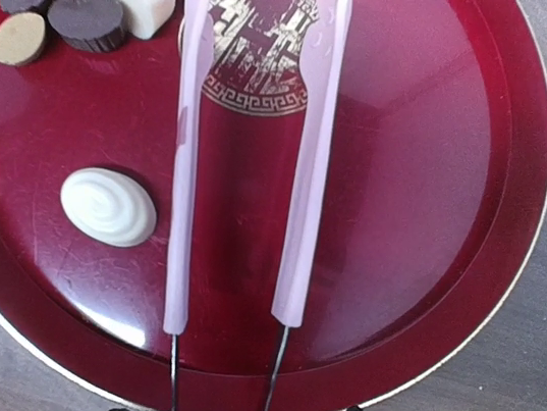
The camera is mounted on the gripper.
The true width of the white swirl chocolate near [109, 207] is 1.0 inches.
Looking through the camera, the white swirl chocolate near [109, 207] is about 4.5 inches away.
